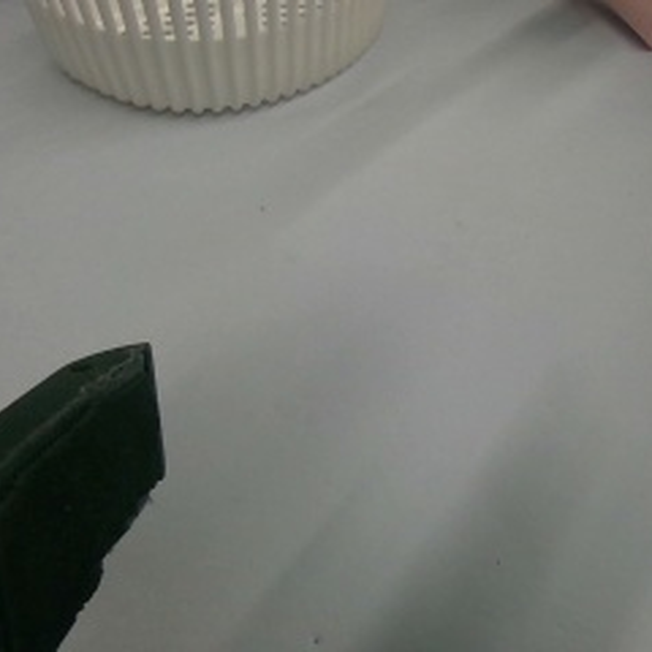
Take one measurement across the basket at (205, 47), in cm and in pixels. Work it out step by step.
True span ~ 12.0 cm
Edges: (50, 57), (359, 57)
Apparent span = 359 - 50 = 309 px
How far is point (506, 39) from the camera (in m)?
0.287
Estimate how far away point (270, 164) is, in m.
0.216
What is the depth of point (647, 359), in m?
0.181
